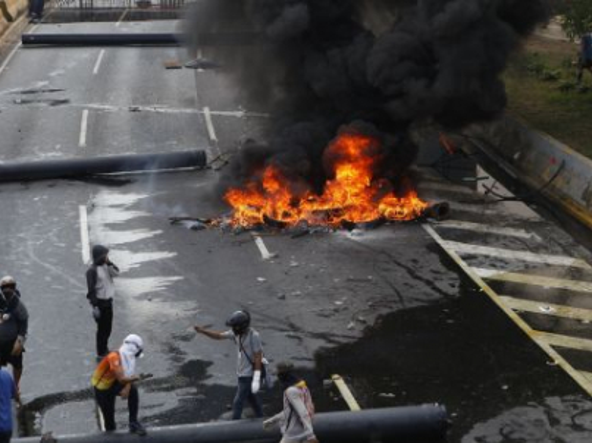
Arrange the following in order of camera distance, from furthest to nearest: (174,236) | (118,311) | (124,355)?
(174,236) > (118,311) > (124,355)

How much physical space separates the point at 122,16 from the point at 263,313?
3056cm

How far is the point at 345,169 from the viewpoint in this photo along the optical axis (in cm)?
1991

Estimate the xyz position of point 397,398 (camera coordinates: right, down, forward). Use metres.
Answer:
(1.22, 2.13, 13.47)

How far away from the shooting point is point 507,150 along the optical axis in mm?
24939

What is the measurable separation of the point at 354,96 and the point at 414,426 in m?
9.99

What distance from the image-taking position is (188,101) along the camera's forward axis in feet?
97.9

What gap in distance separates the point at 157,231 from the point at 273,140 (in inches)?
111

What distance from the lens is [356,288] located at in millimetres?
17023

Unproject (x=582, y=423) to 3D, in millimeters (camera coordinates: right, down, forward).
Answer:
(3274, 2309, 12750)

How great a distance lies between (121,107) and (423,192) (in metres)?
10.4

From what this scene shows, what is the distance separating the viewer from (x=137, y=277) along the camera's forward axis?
1760 cm

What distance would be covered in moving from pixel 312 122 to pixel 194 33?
3.58 metres

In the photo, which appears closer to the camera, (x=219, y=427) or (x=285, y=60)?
(x=219, y=427)

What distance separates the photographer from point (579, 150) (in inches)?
910

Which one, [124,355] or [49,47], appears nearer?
[124,355]

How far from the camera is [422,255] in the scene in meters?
18.4

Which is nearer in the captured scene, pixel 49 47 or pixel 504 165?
pixel 504 165

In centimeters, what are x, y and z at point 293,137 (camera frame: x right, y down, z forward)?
(-5, -155, 2052)

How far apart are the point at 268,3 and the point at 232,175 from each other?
3292mm

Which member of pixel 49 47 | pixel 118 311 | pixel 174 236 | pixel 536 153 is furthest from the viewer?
pixel 49 47

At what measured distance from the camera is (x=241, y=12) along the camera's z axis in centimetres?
2215

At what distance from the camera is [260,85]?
22.7 meters
